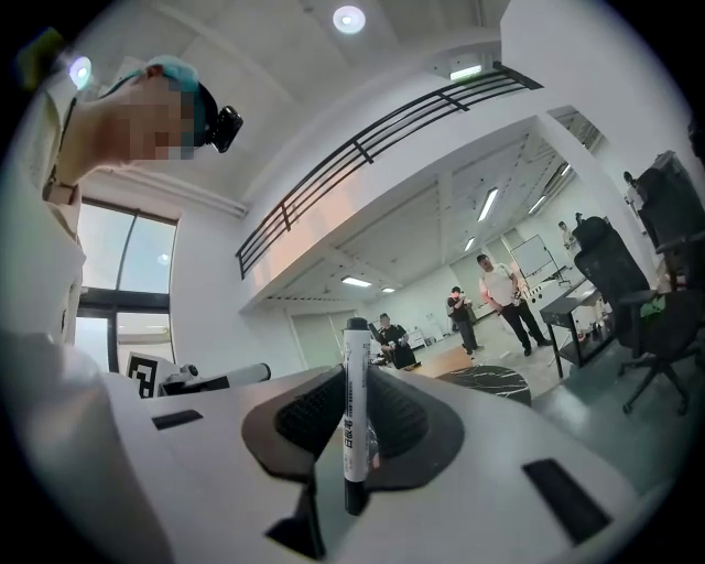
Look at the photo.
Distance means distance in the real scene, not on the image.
Between pixel x=433, y=277 and pixel x=457, y=351, the distance is 4.56m.
Pixel x=314, y=236 and pixel x=283, y=191 differ in depth, and the closer of them is pixel x=314, y=236.
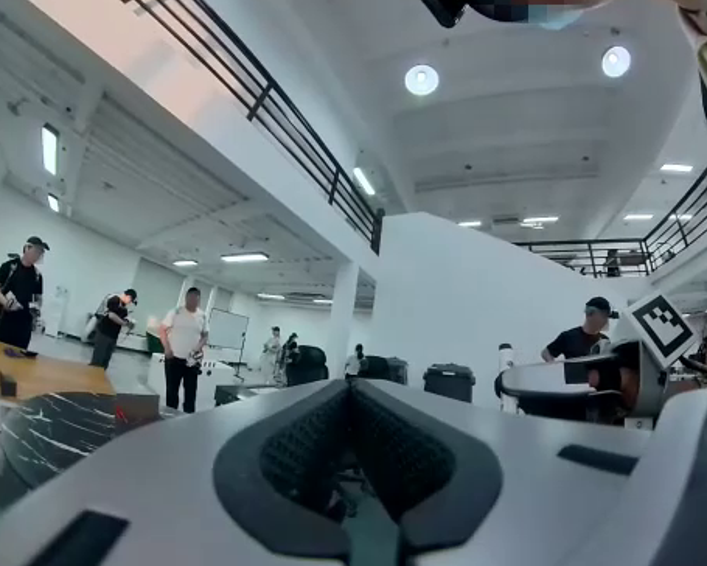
Between pixel x=462, y=391 and pixel x=271, y=86, the distance is 4.15m.
Pixel x=198, y=86 and pixel x=351, y=199 differ in depth, and the closer of them is pixel x=198, y=86.
